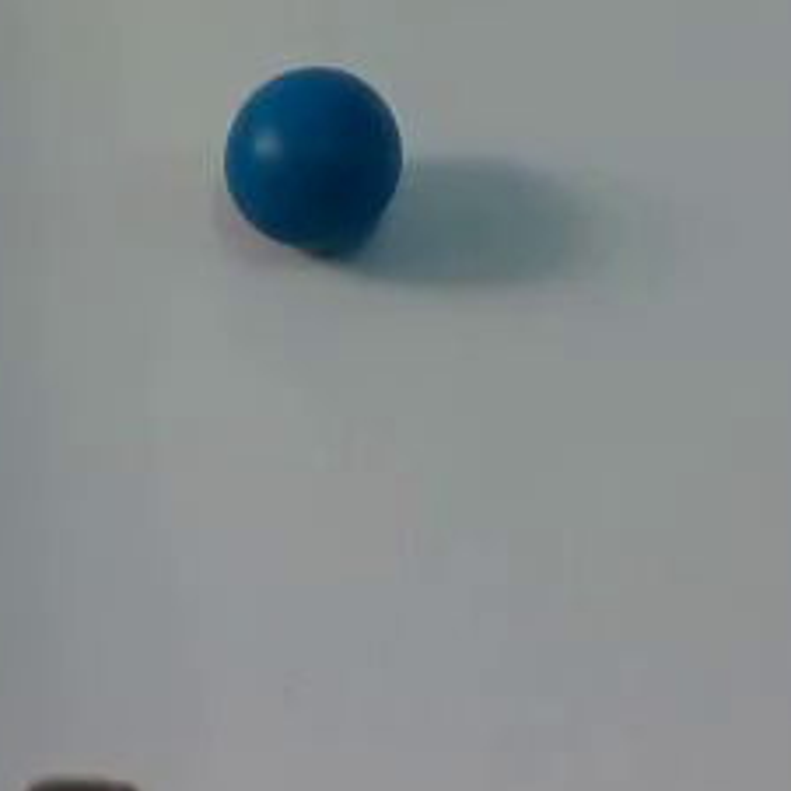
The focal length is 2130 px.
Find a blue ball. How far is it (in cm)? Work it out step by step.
Position in the image: (313, 155)
Endpoints: (273, 240), (356, 74)
Apparent size = sqrt((356 - 273)^2 + (240 - 74)^2) = 186 px
Real size ≈ 4.5 cm
Distance from the camera = focal length * real size / apparent size = 2130 * 4.5 / 186 = 51.5 cm
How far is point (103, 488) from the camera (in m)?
0.483
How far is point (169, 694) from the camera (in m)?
0.448
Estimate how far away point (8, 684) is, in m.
0.450
